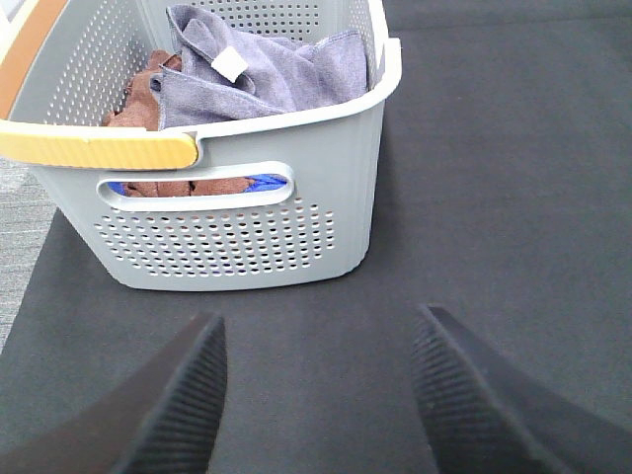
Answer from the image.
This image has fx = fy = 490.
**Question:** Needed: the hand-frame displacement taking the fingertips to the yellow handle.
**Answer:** left 115 millimeters; up 11 millimeters; forward 163 millimeters

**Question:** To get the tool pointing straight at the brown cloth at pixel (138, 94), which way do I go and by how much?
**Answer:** left 169 millimeters; up 12 millimeters

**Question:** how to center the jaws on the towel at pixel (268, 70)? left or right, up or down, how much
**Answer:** left 39 millimeters; up 36 millimeters

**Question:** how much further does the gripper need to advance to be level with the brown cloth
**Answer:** 400 millimeters

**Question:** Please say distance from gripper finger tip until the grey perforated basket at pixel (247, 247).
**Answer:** 240 millimeters

